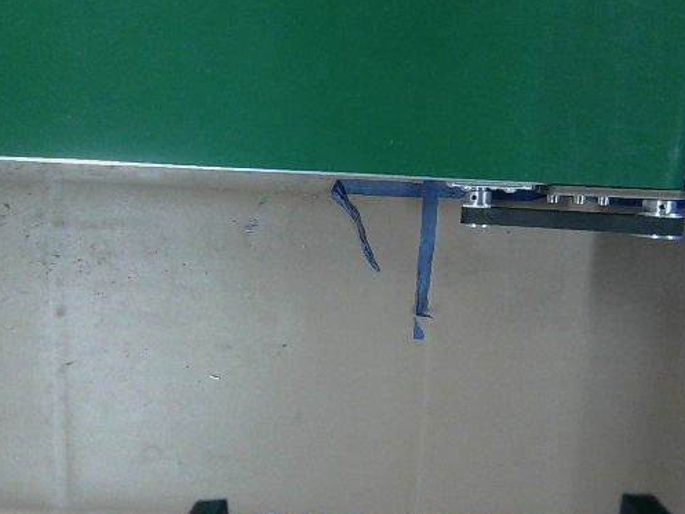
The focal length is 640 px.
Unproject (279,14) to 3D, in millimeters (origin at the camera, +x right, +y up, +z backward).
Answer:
(-33, 128, -347)

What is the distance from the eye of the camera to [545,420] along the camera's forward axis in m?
0.442

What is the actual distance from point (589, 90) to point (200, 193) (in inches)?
9.71

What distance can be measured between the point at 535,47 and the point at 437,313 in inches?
7.10

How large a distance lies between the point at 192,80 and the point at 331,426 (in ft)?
0.803

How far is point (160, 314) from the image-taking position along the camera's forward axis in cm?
44.0

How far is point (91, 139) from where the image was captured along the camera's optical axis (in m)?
0.355

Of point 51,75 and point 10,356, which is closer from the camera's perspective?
point 51,75

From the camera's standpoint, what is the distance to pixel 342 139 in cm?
35.3

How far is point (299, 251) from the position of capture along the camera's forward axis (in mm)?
432

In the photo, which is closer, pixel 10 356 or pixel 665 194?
pixel 665 194

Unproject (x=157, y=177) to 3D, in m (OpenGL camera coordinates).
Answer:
(-0.120, 0.052, -0.428)

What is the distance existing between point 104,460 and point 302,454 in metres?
0.139

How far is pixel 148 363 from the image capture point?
44.4cm

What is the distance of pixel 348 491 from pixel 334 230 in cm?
18.6

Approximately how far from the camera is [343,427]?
0.447 m

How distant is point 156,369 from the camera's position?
44.5 cm

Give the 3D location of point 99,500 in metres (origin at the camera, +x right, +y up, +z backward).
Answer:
(-0.172, -0.174, -0.458)

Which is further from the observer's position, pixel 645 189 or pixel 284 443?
pixel 284 443

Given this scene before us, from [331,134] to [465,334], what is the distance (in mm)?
172

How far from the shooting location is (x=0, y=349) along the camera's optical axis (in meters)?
0.445
